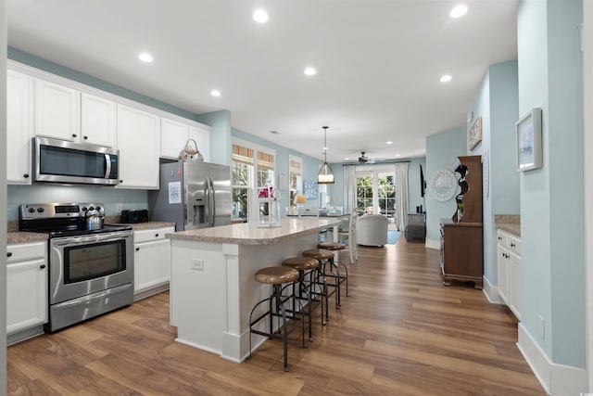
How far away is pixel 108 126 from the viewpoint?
3277 mm

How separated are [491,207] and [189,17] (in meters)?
3.63

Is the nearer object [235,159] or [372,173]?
[235,159]

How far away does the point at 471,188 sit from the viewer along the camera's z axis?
3.68 m

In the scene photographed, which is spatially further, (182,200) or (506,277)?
(182,200)

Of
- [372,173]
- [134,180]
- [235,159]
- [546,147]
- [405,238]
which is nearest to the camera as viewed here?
[546,147]

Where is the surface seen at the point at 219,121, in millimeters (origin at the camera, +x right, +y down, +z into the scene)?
(-1306, -1282, 4730)

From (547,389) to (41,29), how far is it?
469 cm

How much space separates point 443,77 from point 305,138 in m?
3.66

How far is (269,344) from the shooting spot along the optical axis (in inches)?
90.6

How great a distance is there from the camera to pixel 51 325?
8.29ft

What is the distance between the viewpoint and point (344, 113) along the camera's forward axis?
16.1 ft

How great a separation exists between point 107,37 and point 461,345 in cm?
408

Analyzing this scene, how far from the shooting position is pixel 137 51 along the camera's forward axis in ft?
9.29

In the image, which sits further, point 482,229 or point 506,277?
point 482,229

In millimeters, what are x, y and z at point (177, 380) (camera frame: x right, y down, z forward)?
(-784, 1202, 1846)

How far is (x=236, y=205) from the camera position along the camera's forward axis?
5898mm

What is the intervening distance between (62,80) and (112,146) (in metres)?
0.78

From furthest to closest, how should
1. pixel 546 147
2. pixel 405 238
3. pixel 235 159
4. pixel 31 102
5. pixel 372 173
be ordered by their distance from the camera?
pixel 372 173, pixel 405 238, pixel 235 159, pixel 31 102, pixel 546 147

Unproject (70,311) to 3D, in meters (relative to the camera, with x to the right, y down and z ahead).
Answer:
(-2.14, 1.07, 2.65)

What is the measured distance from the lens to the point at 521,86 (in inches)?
86.8

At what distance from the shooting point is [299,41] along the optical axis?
2682mm

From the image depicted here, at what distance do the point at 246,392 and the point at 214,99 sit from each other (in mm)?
3750
